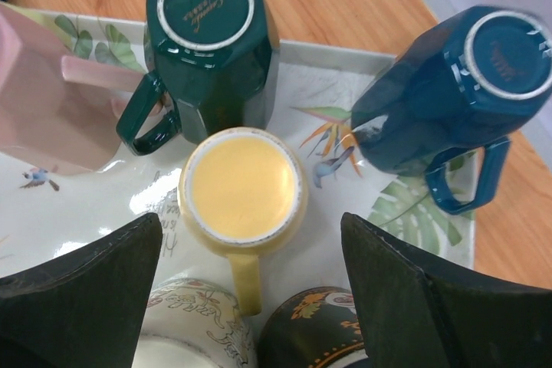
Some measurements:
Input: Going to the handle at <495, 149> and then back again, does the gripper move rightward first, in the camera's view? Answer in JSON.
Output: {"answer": "yes"}
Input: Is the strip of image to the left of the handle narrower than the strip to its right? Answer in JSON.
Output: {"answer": "no"}
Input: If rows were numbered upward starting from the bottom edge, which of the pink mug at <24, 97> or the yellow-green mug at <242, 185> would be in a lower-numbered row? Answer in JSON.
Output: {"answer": "the yellow-green mug"}
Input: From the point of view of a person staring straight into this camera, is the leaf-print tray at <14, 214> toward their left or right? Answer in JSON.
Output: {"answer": "right"}
